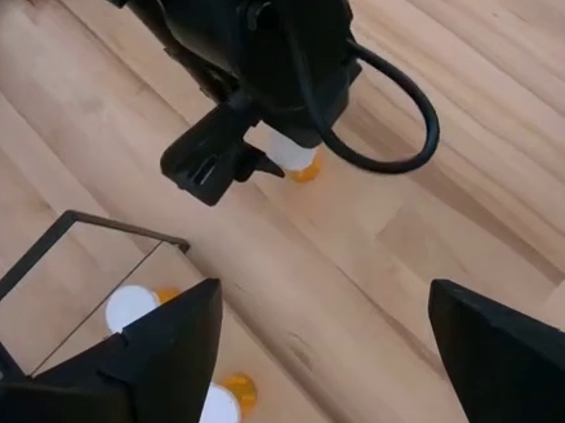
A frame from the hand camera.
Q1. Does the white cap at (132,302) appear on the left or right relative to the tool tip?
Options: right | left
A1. left

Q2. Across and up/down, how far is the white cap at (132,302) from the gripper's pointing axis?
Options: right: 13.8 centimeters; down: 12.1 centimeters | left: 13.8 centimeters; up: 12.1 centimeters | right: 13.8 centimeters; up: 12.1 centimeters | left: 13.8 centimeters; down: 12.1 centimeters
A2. left: 13.8 centimeters; down: 12.1 centimeters

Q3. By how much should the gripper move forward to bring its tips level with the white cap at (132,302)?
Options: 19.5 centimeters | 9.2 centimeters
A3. 19.5 centimeters

